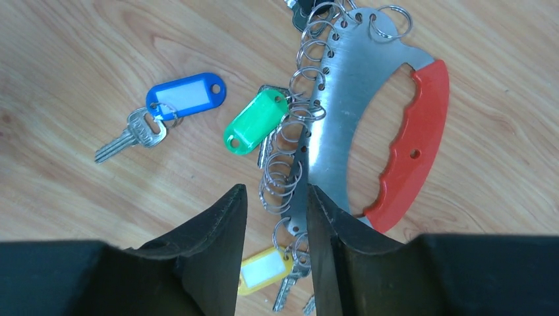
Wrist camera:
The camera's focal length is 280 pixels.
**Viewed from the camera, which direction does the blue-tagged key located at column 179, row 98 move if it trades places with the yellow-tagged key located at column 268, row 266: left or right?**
right

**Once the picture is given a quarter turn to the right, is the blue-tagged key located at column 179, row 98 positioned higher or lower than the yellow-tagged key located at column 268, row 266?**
higher

